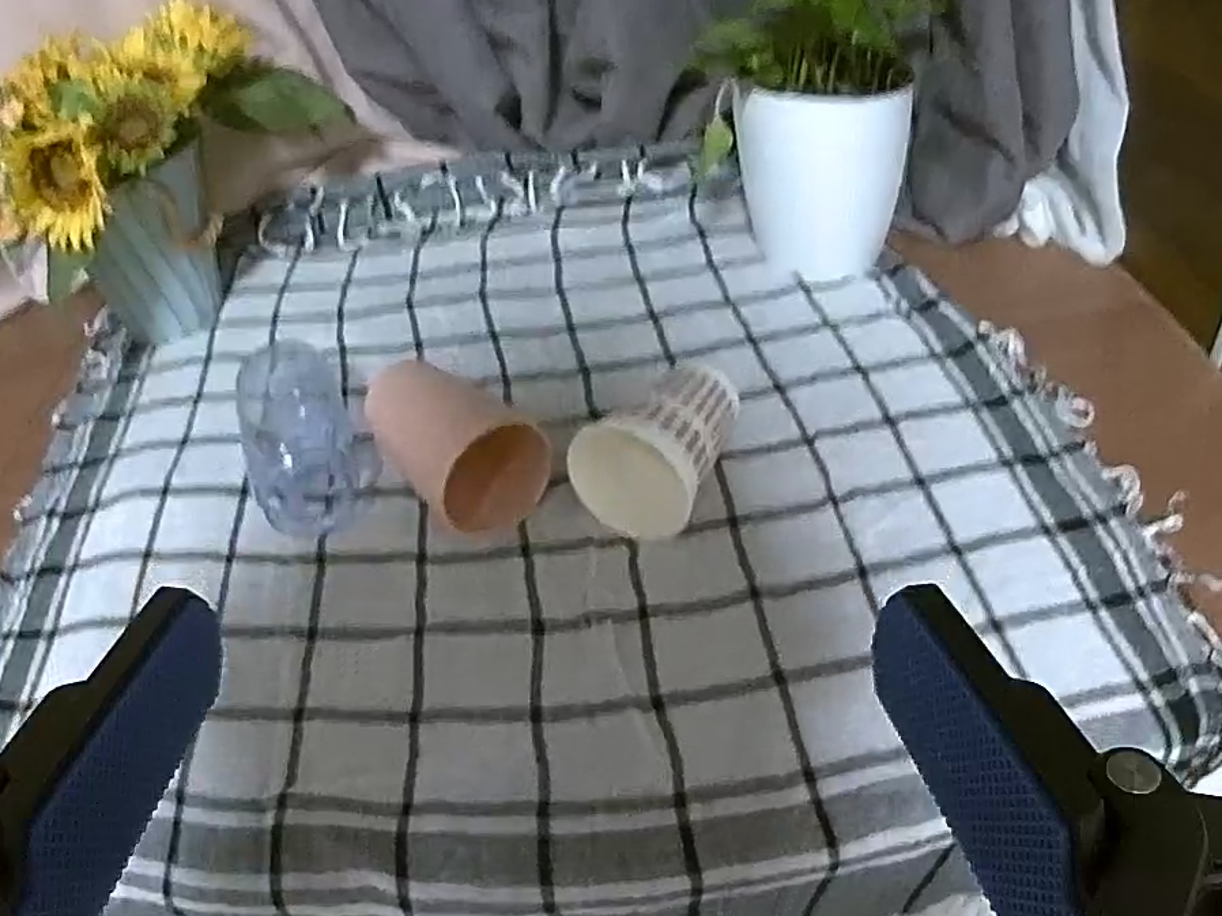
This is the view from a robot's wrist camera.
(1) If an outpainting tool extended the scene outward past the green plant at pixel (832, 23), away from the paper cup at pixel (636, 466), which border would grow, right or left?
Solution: right
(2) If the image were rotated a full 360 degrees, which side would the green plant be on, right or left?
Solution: right
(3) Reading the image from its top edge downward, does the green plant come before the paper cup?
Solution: yes
